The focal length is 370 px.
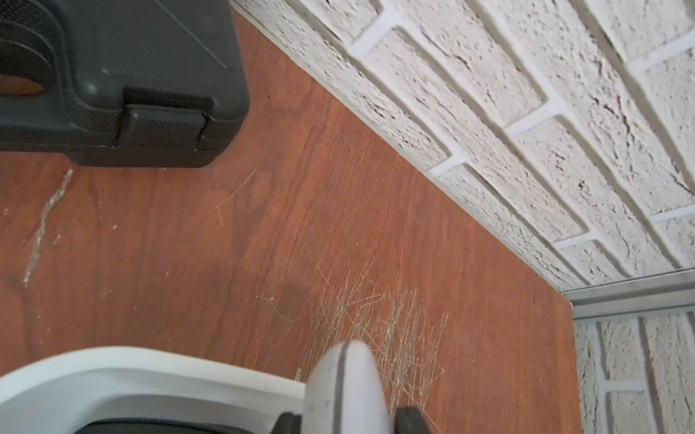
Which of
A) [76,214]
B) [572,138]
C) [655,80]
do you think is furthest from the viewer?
[572,138]

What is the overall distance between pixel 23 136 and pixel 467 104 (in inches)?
11.47

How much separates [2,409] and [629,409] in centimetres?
54.7

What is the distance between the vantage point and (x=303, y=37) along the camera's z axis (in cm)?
29.7

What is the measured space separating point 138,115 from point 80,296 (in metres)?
0.08

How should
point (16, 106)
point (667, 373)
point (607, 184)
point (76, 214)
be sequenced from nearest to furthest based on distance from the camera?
point (16, 106), point (76, 214), point (607, 184), point (667, 373)

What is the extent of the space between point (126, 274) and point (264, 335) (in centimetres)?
7.6

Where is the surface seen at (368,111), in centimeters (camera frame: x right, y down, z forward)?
(1.8, -8.7, 32.8)

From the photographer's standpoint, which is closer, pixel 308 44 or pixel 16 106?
pixel 16 106

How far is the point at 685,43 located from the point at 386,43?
0.20 m

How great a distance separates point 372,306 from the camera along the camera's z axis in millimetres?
266

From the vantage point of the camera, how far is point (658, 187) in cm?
33.7

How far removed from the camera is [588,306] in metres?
0.48

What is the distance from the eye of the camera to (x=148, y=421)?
147 mm

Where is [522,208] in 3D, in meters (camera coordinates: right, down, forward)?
(0.184, -0.008, 0.388)

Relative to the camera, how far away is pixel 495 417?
31.7 cm

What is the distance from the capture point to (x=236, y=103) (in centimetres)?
17.2

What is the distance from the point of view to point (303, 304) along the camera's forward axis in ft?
0.76

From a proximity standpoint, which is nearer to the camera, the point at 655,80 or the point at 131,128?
the point at 131,128

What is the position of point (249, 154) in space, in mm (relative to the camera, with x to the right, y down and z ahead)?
(-63, -37, 240)

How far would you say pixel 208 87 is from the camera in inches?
6.44

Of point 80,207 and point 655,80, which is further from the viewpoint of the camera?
point 655,80

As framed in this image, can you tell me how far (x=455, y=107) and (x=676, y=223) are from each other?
256 mm
